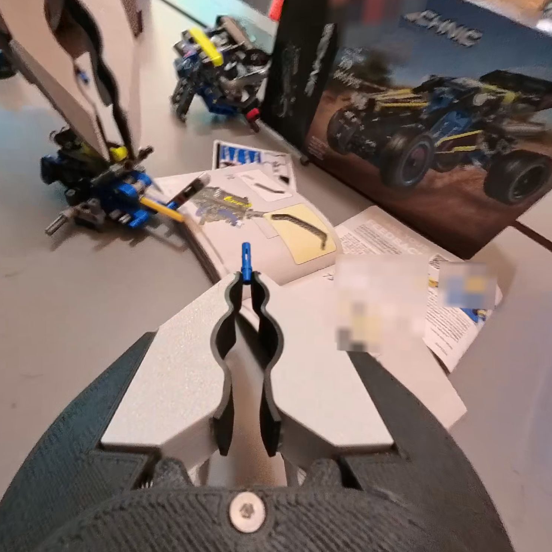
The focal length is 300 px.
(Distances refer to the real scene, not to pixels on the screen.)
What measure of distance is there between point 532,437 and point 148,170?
1.106 ft

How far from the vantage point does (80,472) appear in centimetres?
5.2

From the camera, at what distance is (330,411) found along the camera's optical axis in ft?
0.229

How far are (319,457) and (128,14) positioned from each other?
0.240m

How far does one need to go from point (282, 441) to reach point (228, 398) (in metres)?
0.016

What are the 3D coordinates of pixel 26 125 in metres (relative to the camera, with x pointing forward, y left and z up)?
(0.249, 0.214, 0.128)

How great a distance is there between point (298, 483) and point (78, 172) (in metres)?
0.228

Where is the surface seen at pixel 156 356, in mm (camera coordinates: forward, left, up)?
(80, 34, -23)

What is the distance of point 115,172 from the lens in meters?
0.183

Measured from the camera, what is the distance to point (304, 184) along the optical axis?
30.5cm

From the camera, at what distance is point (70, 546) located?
0.039m

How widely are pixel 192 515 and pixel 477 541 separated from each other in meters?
0.047

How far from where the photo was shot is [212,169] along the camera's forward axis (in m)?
0.276

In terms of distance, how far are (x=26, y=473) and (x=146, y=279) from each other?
0.487 ft

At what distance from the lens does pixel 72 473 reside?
0.168ft

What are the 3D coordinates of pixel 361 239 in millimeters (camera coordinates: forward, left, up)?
(272, -72, 30)

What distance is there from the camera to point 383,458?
61mm

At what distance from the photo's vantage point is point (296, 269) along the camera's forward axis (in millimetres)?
221
